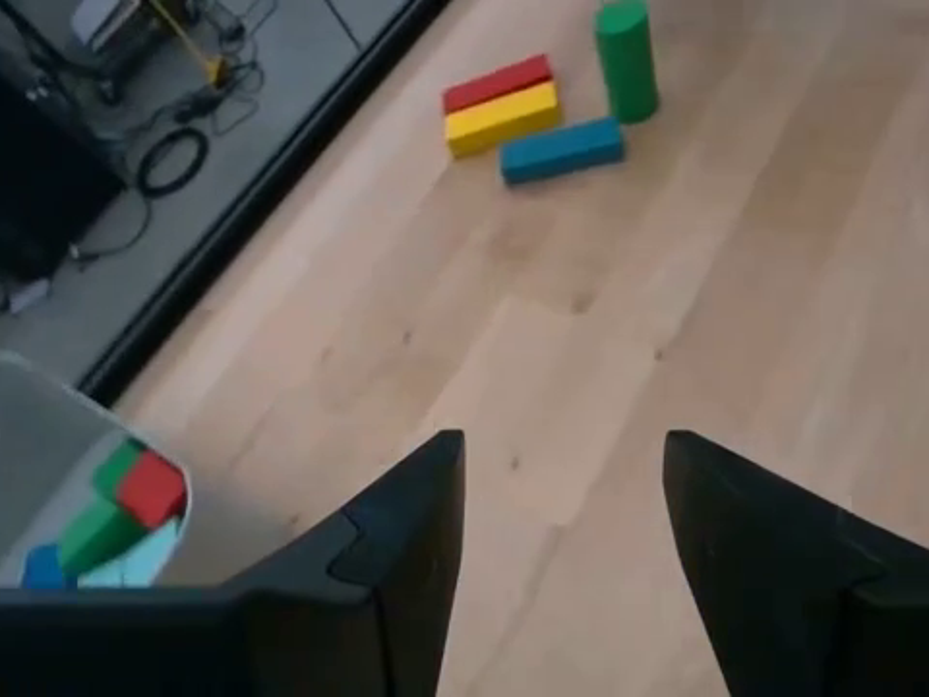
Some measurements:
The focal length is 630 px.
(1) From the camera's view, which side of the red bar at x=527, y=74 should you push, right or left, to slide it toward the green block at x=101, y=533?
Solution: right
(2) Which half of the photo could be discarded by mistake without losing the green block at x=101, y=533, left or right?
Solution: right
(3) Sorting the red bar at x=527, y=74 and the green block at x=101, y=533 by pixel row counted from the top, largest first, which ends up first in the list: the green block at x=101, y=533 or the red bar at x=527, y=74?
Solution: the green block
